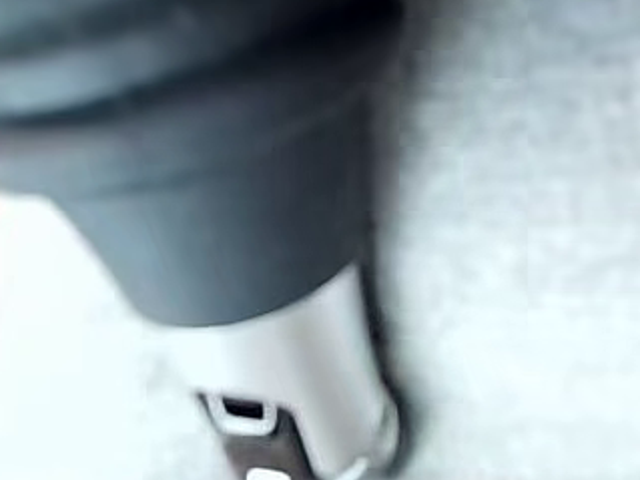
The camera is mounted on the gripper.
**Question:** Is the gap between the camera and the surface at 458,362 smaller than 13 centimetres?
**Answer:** yes

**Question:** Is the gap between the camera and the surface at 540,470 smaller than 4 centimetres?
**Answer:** no

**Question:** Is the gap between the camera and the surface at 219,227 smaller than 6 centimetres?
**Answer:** no

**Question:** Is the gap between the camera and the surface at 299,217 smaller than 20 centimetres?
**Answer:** yes

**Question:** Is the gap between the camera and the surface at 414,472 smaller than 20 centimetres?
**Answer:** yes

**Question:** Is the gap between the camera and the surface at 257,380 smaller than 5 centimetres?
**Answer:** no

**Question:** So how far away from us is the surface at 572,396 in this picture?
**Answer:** 10.8 centimetres from the camera.

